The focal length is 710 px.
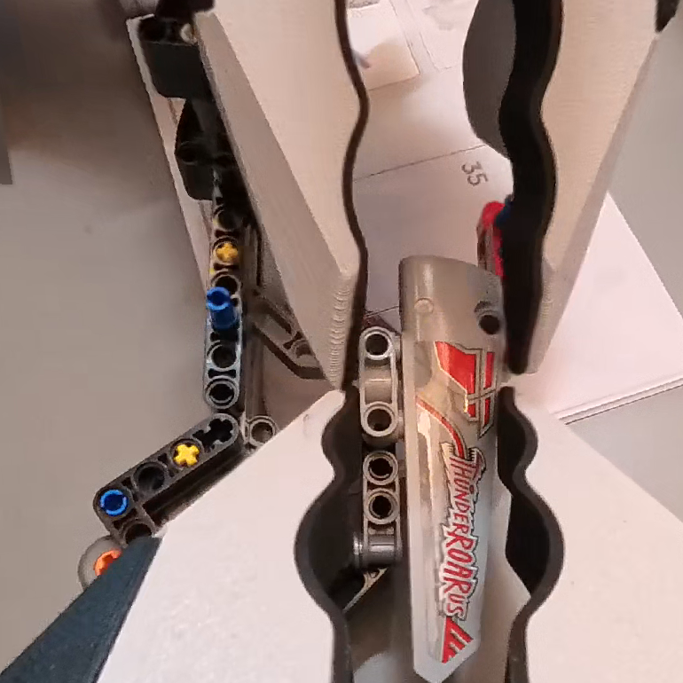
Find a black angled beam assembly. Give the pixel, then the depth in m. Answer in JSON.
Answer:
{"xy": [176, 465], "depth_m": 0.146}

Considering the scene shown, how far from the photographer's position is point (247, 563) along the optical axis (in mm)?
88

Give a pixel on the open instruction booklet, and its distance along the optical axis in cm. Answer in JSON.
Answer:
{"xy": [619, 327], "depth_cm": 20.1}

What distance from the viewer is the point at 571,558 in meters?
0.084

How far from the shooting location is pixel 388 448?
0.143m

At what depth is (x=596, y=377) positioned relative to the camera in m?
0.193

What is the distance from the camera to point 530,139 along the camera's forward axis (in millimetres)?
131

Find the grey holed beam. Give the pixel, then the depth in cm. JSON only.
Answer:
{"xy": [379, 437], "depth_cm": 13.9}

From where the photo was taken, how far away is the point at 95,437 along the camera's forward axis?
200 millimetres

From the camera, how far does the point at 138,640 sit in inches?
3.04

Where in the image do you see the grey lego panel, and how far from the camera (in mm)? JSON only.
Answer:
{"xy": [443, 492], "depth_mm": 133}

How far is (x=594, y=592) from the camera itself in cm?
7.8
